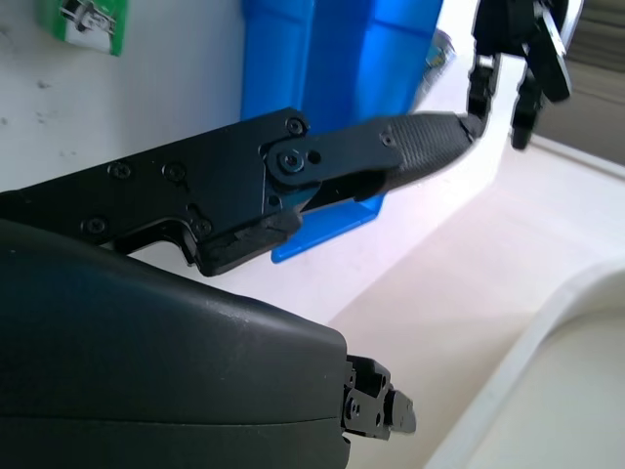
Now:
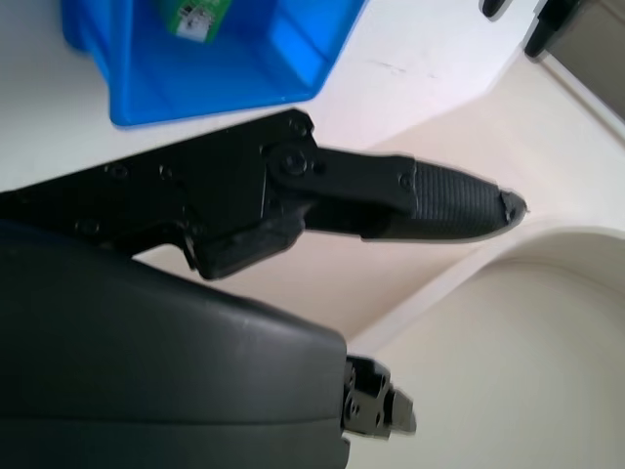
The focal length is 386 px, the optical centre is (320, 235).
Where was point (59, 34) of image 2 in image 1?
hidden
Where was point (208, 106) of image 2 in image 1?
[320, 239]
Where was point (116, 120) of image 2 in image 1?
[275, 259]
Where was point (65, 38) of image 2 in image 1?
hidden
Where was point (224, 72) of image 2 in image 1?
[321, 217]
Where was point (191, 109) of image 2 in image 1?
[312, 243]
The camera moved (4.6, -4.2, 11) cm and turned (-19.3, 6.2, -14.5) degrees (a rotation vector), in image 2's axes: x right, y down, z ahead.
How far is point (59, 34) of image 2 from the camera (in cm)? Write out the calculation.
Match in image 1: hidden, so can't triangulate
Depth by eye ≈ 24.2 cm
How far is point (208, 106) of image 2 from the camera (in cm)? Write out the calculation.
Match in image 1: (320, 239)
Lens distortion: small
Corrected for the turn = (320, 239) rotated by (19.3, -6.2, 14.5) degrees = (293, 100)
Disparity in x = 293 - 208 = 85 px
Pixels from centre = 293 - 320 = -27 px
Depth = (focal length · move right - pixels from centre · move ahead) / disparity = (386 · 4.6 - (-27) · 11) / 85 = (1775.6 - (-297)) / 85 = 2072.6 / 85 = 24.4 cm
